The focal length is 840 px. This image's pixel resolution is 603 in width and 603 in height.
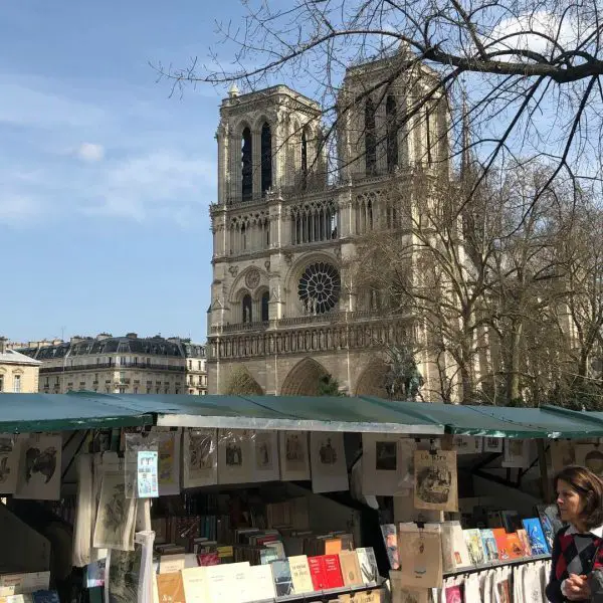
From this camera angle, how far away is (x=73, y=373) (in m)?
76.4

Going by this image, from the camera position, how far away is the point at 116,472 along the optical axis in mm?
4445

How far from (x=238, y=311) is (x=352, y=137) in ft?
138

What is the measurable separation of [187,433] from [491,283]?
1268 centimetres

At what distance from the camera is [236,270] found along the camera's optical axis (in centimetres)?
4844

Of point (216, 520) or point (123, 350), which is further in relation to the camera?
point (123, 350)

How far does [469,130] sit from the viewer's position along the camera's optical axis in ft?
20.3

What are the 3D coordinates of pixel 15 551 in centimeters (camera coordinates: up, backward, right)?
(-150, -501, -171)

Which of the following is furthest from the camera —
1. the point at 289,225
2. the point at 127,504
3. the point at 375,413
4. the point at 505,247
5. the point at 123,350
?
the point at 123,350

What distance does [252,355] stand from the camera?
47.0m

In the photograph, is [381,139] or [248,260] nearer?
[381,139]

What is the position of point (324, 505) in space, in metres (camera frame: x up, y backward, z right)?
(-1.48, -6.08, 0.16)

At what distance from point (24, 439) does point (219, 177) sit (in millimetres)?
45128

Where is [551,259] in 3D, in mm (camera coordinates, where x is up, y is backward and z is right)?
(898, -18000, 5375)

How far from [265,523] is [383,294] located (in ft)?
42.6

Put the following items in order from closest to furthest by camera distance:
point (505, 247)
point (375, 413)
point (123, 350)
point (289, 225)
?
point (375, 413)
point (505, 247)
point (289, 225)
point (123, 350)

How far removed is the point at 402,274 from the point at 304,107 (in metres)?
12.1

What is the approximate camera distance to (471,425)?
18.0 feet

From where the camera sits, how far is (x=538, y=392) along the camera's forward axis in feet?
57.0

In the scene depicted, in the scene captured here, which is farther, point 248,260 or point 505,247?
point 248,260

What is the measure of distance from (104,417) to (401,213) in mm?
16136

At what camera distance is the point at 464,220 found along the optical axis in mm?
16719

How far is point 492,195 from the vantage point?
1528 centimetres
